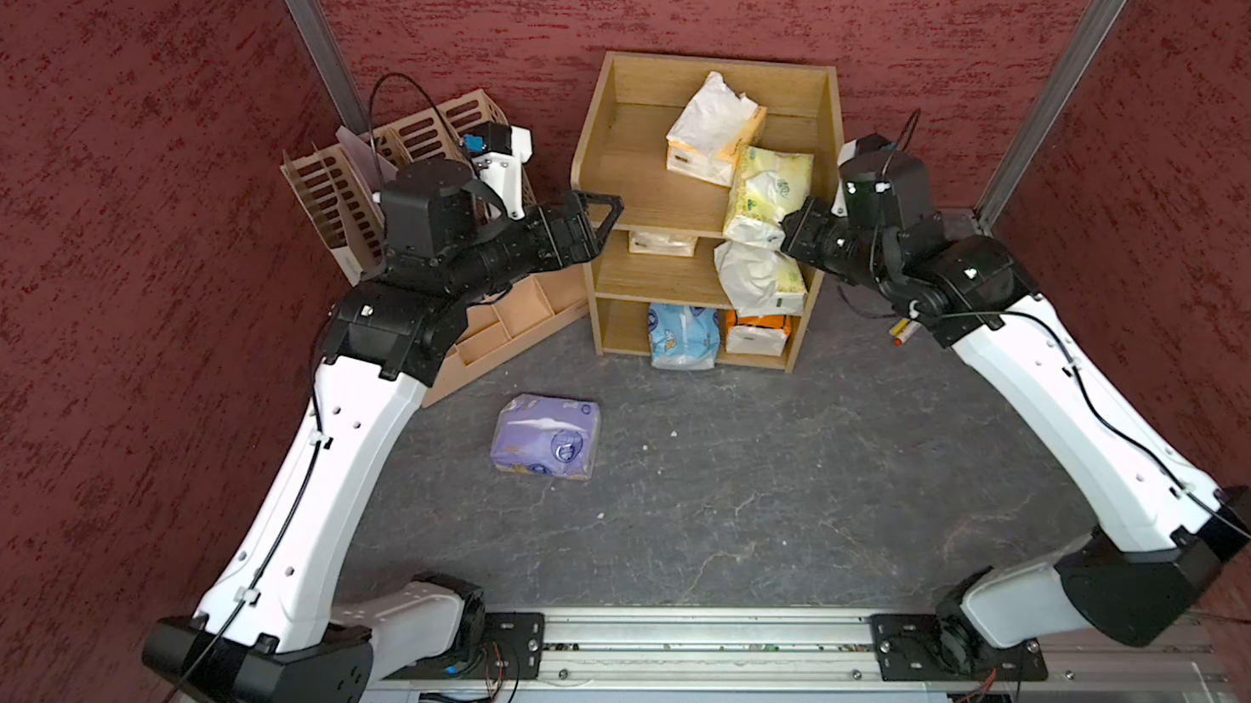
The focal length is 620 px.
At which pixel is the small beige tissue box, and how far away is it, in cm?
(641, 244), 91.8 cm
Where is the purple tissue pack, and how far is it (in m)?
(553, 435), 0.863 m
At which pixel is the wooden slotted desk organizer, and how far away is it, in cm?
(491, 322), 98.2 cm
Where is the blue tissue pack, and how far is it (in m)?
(680, 337), 0.969 m
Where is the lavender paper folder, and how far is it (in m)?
(373, 169), 0.950 m
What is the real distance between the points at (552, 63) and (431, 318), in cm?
66.5
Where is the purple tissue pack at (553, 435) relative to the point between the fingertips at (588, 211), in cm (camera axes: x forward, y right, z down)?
20.0, -7.5, 29.6
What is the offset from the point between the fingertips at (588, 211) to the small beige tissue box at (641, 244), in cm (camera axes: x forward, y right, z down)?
25.6, 4.7, 2.6
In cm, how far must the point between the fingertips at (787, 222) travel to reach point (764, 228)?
2.9
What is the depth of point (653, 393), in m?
0.981
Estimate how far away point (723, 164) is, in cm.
78.6
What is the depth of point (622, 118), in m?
0.905
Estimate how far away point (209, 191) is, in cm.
76.1
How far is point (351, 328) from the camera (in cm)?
45.1
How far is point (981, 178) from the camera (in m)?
1.218
